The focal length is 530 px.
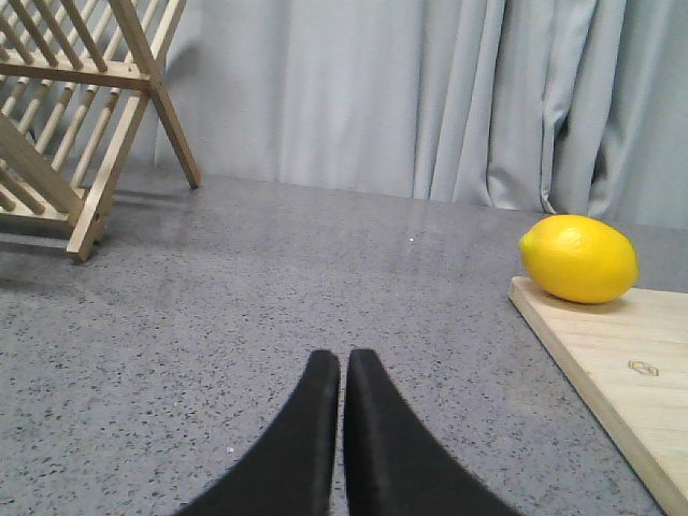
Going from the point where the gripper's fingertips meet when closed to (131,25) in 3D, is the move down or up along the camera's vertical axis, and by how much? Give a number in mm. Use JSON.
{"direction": "up", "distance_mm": 207}

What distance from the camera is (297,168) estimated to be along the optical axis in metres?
0.781

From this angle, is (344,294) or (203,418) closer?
(203,418)

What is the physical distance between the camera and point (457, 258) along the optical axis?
0.538 metres

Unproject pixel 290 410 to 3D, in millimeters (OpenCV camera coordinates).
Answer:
(-9, 28, 87)

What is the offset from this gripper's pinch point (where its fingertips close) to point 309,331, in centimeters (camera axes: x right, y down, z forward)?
(-2.4, 3.2, 24.4)

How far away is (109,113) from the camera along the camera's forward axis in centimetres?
50.5

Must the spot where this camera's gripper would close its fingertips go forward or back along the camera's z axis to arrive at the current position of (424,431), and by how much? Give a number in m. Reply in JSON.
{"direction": "back", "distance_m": 0.033}

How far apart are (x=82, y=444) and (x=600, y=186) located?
28.62 inches

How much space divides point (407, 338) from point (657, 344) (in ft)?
0.547

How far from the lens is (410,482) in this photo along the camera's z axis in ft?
0.227

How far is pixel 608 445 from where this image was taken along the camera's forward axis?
280 mm

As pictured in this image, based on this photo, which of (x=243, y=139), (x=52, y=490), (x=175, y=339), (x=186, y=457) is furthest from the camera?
(x=243, y=139)

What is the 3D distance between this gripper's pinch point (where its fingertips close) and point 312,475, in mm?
47

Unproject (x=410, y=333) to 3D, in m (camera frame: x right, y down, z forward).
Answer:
(0.046, 0.069, 0.374)

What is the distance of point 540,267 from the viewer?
0.395m

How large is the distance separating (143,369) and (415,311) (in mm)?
201

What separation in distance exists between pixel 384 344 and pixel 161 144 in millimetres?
534

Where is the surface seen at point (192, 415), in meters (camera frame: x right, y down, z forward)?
(-0.076, 0.090, 0.267)

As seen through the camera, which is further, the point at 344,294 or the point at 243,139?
the point at 243,139

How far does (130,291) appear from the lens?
0.389 meters

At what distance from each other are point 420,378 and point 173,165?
0.568 meters

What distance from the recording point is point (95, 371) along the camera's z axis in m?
0.294

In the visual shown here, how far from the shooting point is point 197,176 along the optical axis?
67.6 cm

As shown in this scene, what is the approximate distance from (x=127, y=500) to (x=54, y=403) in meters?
0.079

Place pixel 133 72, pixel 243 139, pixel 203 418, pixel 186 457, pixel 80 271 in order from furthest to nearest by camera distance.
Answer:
1. pixel 243 139
2. pixel 133 72
3. pixel 80 271
4. pixel 203 418
5. pixel 186 457

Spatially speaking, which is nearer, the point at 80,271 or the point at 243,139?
the point at 80,271
